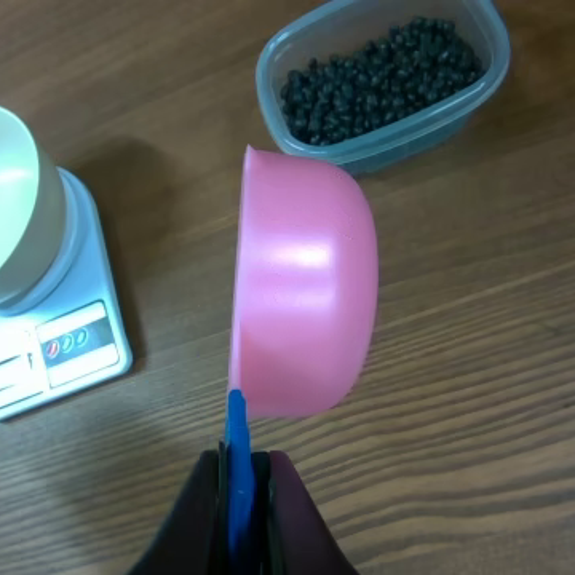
**Which half, top or bottom, does the small white digital scale at 43,344 occupy after the frame is given a three-quarter turn anticlockwise?**
top

**Swinging the camera right or left: which one points it more away from the small white digital scale at 43,344?**
right

